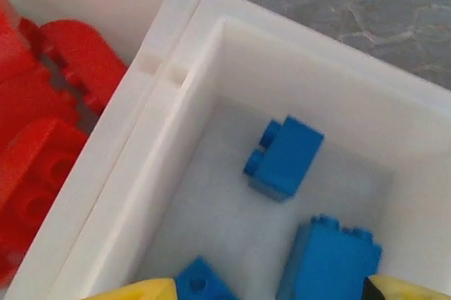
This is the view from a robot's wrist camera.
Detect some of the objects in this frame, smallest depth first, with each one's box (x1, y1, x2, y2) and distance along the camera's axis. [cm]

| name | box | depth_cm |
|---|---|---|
| blue toy brick | [244, 116, 324, 201] | 17.6 |
| red toy brick | [40, 20, 126, 114] | 17.6 |

